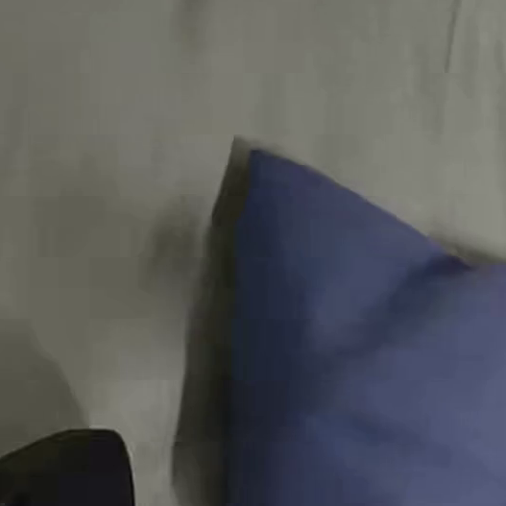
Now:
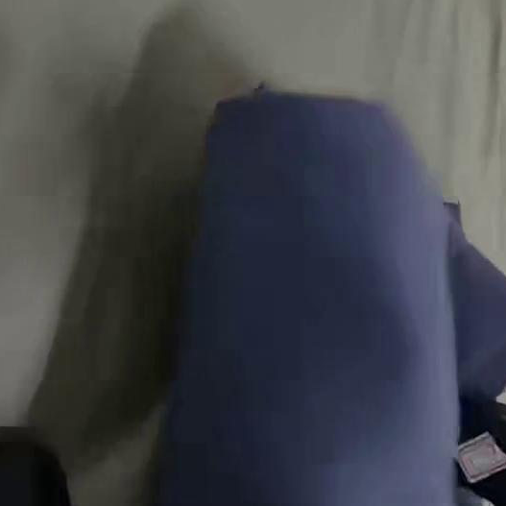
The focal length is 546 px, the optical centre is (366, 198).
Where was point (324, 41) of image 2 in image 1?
[369, 98]
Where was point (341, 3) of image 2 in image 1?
[381, 62]
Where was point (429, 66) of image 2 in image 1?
[479, 99]
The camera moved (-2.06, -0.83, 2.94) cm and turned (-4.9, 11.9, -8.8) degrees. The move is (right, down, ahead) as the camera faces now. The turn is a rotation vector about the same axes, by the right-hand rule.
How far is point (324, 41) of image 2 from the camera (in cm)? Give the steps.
Match in image 1: (369, 98)
Lens distortion: small
Corrected for the turn = (369, 98) rotated by (4.9, -11.9, 8.8) degrees = (273, 39)
Parallax in x = 273 − 324 = -51 px
Pixels from centre = 273 − 366 = -93 px
Depth = (focal length × move right − pixels from centre × move ahead) ÷ parallax = (546 × (-2.06) − (-93) × 2.94) ÷ (-51) = (-1124.76 − (-273.42)) ÷ (-51) = -851.34 ÷ (-51) = 16.7 cm
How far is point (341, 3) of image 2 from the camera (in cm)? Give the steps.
Match in image 1: (381, 62)
Lens distortion: too large to triangulate
Depth by eye ≈ 18.6 cm
